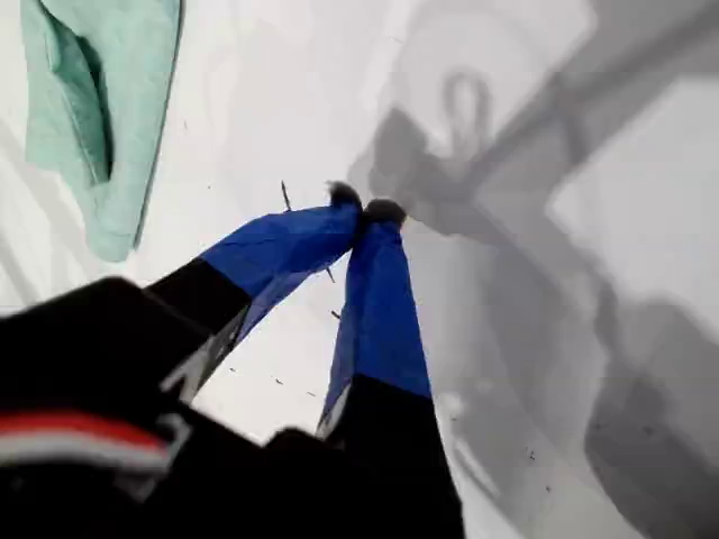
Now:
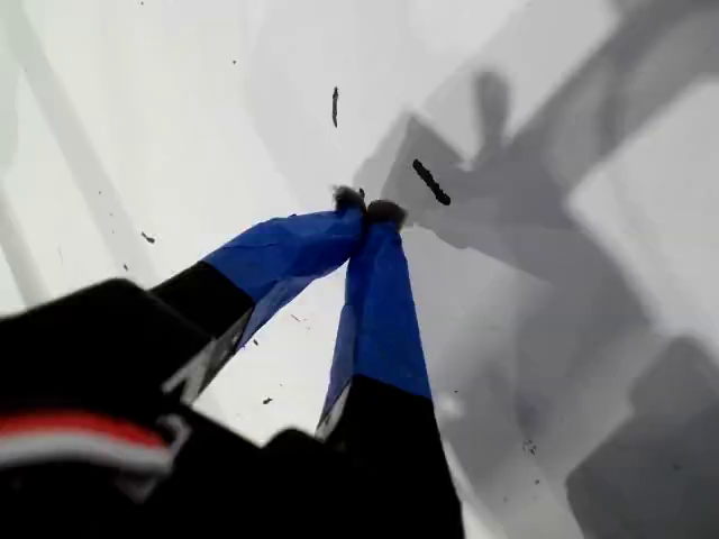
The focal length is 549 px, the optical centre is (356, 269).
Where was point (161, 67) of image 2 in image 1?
[163, 211]
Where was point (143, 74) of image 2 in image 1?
[153, 222]
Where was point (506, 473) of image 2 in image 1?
[517, 488]
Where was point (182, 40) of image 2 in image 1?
[173, 184]
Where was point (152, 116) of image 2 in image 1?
[165, 253]
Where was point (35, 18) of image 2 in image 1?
[73, 207]
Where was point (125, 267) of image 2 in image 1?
hidden
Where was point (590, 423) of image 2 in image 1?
[563, 406]
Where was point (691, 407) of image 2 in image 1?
[634, 356]
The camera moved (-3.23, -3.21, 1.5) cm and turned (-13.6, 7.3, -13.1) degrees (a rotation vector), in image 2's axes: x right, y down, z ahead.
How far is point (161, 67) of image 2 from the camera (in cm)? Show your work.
Match in image 1: (163, 211)
Lens distortion: small
With the camera's turn undone = (163, 211) rotated by (13.6, -7.3, 13.1) degrees = (101, 9)
Disparity in x = 101 - 161 = -60 px
Pixels from centre = 101 - 356 = -255 px
Depth = (focal length * move right - pixels from centre * move ahead) / disparity = (549 * (-3.23) - (-255) * 1.5) / (-60) = (-1773.27 - (-382.5)) / (-60) = -1390.77 / (-60) = 23.2 cm
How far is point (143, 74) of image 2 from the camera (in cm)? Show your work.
Match in image 1: (153, 222)
Lens distortion: small
With the camera's turn undone = (153, 222) rotated by (13.6, -7.3, 13.1) degrees = (88, 19)
Disparity in x = 88 - 143 = -55 px
Pixels from centre = 88 - 356 = -268 px
Depth = (focal length * move right - pixels from centre * move ahead) / disparity = (549 * (-3.23) - (-268) * 1.5) / (-55) = (-1773.27 - (-402)) / (-55) = -1371.27 / (-55) = 24.9 cm
